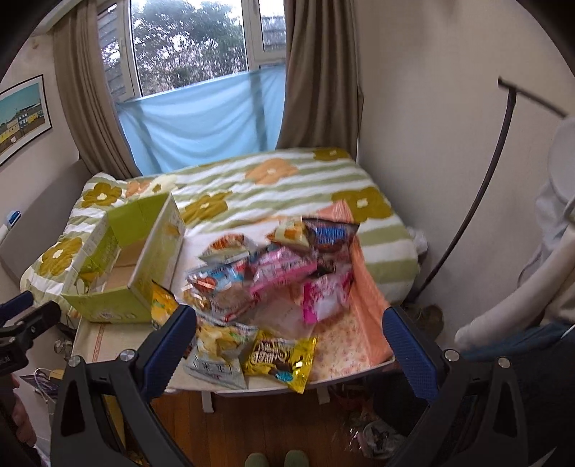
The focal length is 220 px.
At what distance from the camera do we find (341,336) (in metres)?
0.351

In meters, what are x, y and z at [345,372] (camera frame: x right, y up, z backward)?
(0.090, -0.202, -0.301)

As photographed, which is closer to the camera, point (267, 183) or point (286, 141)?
point (267, 183)

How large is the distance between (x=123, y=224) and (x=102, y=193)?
39.76 inches

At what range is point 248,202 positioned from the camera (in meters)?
0.998

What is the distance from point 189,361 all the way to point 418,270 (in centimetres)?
76.7

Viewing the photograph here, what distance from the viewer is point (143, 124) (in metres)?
1.313

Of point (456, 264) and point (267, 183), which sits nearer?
point (456, 264)

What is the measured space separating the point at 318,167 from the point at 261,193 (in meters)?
0.389

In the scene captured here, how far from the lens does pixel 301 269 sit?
39.1cm

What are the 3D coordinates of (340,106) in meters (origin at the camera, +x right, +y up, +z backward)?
(0.378, 1.007, -1.336)

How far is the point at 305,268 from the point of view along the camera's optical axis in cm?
39.3

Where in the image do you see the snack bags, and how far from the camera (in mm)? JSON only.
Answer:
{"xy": [266, 284], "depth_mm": 373}

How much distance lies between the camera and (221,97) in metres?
1.334

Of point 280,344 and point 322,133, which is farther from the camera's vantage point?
point 322,133

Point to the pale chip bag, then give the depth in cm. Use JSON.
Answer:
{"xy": [216, 359], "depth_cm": 28.5}

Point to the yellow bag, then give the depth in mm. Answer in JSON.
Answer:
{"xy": [284, 361], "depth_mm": 283}

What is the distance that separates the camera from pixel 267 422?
0.764 metres

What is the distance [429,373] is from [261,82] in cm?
178.3

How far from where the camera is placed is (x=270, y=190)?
106.2cm
